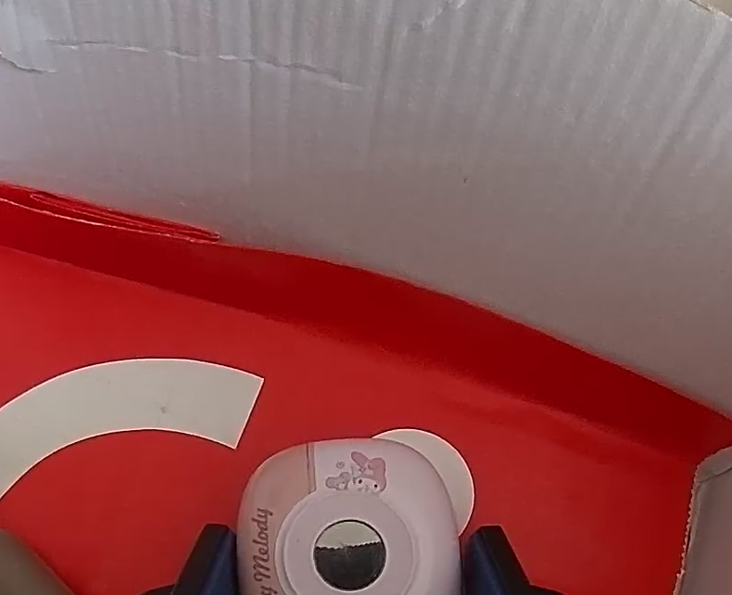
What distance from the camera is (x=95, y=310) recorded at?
0.465ft

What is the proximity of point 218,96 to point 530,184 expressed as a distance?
0.060 m

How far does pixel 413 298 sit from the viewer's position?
5.01 inches

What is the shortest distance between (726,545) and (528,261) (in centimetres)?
7.8

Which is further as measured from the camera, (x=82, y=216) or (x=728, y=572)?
(x=82, y=216)

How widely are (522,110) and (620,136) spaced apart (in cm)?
1.6

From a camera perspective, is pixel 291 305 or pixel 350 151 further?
pixel 291 305

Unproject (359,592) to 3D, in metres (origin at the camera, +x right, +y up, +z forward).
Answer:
(-0.001, -0.052, 0.091)

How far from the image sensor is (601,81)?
77 mm

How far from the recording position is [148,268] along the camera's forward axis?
0.143 meters

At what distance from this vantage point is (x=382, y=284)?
12.7 cm

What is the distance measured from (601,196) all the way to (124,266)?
0.118 m

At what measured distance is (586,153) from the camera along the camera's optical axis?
0.087 m

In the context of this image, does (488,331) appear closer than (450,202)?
No

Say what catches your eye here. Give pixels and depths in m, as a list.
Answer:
- box walls [400,129]: 0.098 m

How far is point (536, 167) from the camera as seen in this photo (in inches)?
3.67

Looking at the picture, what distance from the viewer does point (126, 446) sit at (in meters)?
0.124

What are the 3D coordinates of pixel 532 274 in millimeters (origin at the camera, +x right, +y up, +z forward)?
(33, 5, 112)
